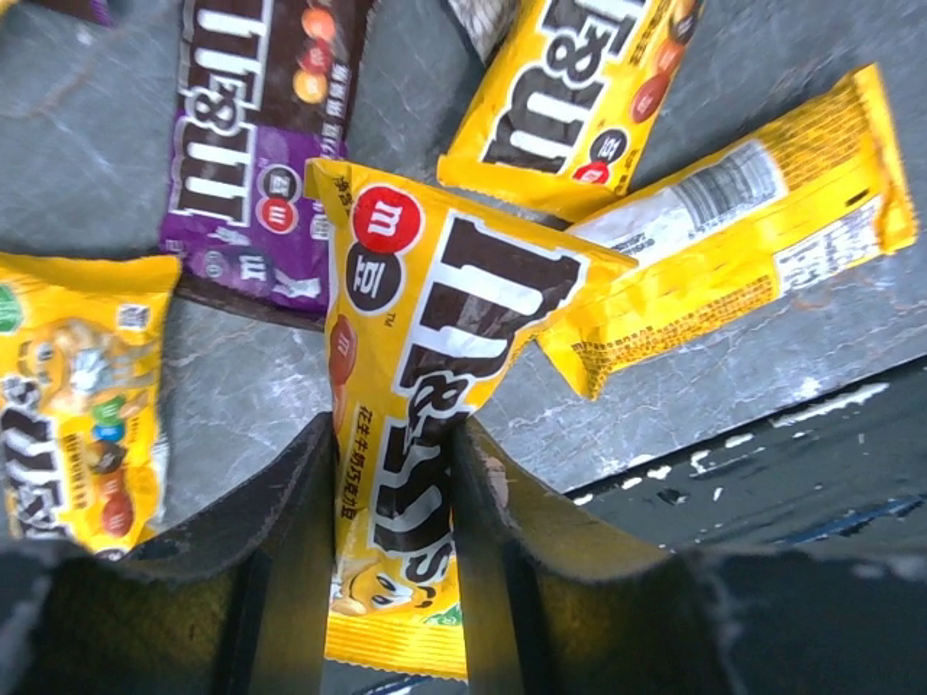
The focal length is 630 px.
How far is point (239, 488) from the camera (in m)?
0.098
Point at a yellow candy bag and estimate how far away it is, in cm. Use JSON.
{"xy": [73, 312], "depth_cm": 18.3}
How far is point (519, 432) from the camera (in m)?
0.240
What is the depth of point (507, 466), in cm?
10.7
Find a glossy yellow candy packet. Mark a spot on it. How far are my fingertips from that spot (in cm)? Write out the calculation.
Where the fingertips would meet: pixel (392, 428), depth: about 14.9 cm
Glossy yellow candy packet: pixel (781, 210), depth: about 19.6 cm
Ahead = object depth - fingertip depth = 19.6 - 14.9 = 4.7 cm
Right of the fingertips: about 12.2 cm
Down from the fingertips: about -6.2 cm
Distance = sqrt(ahead^2 + right^2 + down^2) = sqrt(4.7^2 + 12.2^2 + (-6.2)^2) = 14.5 cm
